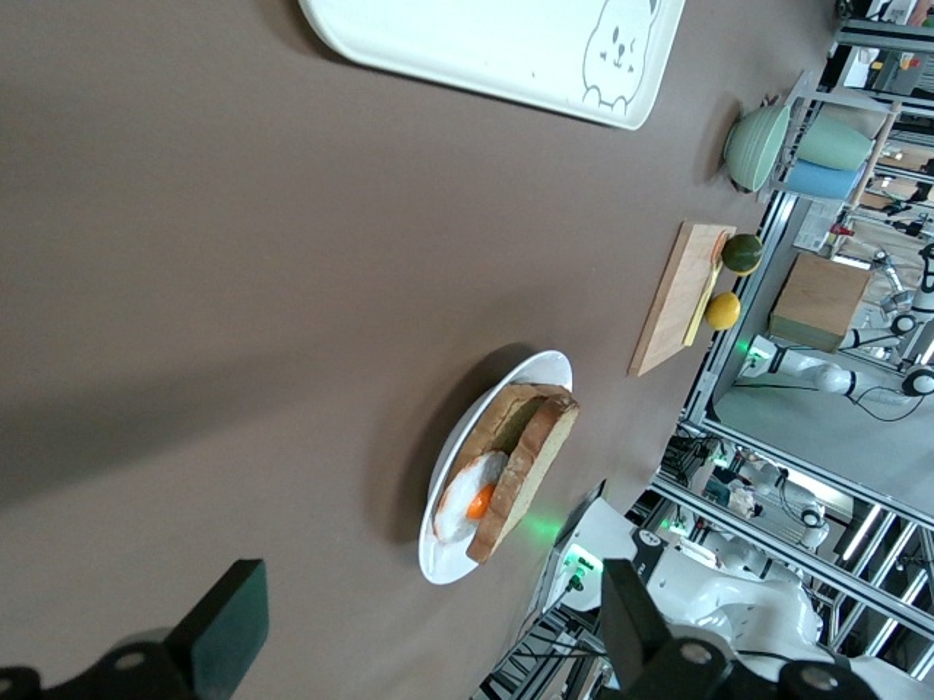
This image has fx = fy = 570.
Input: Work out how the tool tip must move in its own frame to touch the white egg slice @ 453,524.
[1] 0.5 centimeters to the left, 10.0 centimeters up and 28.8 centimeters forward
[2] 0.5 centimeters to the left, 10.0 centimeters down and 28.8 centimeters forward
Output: [2]
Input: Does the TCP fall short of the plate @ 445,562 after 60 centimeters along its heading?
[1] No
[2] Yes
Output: [1]
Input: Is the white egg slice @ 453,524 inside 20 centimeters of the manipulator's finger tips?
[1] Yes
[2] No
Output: [2]
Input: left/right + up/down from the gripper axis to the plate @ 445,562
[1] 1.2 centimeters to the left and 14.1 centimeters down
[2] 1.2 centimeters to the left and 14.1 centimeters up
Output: [1]
